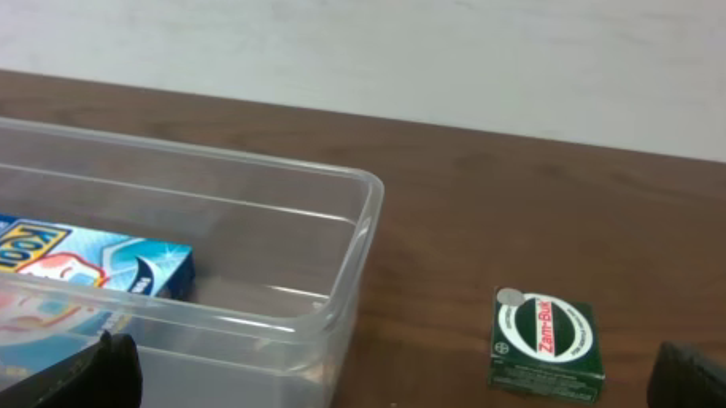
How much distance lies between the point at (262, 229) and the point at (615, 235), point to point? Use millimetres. 299 millimetres
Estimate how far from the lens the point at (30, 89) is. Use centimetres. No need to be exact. 63 centimetres
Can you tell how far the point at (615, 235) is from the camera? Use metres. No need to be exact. 0.43 metres
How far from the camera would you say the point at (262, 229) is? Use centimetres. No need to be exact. 34 centimetres
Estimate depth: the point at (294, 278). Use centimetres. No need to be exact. 35 centimetres
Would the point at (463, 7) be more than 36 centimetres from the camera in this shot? yep
